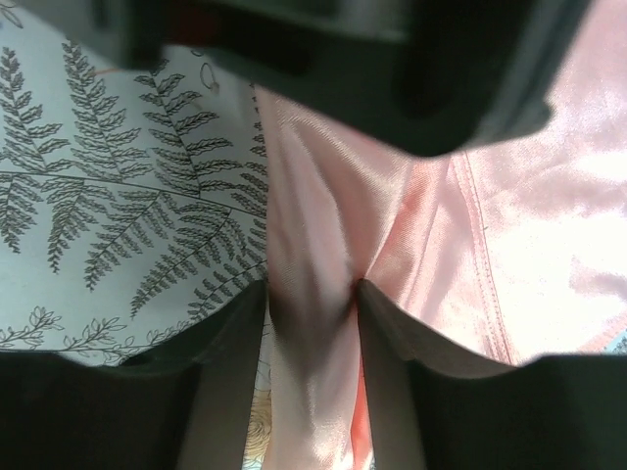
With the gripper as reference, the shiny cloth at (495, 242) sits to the right.
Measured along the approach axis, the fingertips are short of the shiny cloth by 2.6cm.
